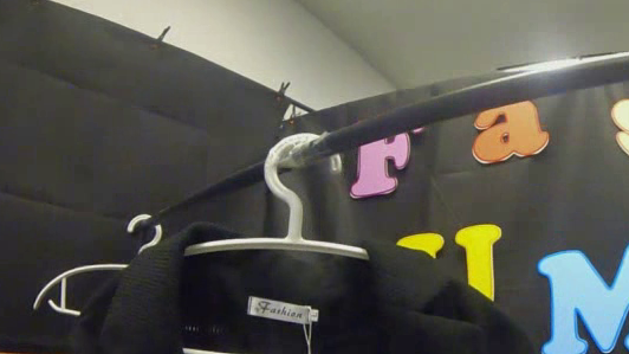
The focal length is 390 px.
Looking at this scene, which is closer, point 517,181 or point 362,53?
point 517,181

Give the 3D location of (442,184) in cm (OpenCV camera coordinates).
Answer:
(36.8, 2.0, 105.2)

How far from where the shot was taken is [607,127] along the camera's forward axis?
31.57 inches

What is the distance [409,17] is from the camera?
254.4 centimetres

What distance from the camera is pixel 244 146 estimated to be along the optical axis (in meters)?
1.433

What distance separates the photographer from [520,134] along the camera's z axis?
97.0cm

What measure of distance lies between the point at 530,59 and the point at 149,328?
3172mm

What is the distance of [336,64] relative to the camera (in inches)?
113.65

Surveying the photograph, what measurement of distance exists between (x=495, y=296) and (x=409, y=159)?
1.855ft

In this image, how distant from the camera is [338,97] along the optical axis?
9.565 ft

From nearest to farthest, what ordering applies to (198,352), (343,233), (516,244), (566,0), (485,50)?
(198,352)
(516,244)
(343,233)
(566,0)
(485,50)

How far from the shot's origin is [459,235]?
93.5 cm

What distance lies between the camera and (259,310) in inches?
11.04

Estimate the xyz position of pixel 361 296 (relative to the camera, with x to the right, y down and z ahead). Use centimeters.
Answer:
(3.3, 10.3, 27.8)

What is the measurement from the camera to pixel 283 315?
0.281 metres

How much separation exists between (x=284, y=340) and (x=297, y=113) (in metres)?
1.476

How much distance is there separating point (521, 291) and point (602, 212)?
30.3 centimetres

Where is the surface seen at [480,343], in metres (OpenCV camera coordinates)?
(0.100, 0.120, 0.200)

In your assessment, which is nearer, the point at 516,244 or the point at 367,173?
the point at 516,244

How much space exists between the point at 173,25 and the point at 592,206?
2335 mm

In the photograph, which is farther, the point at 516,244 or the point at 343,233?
the point at 343,233

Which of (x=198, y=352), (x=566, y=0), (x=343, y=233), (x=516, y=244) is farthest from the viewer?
(x=566, y=0)

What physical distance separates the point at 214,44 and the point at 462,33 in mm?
1762
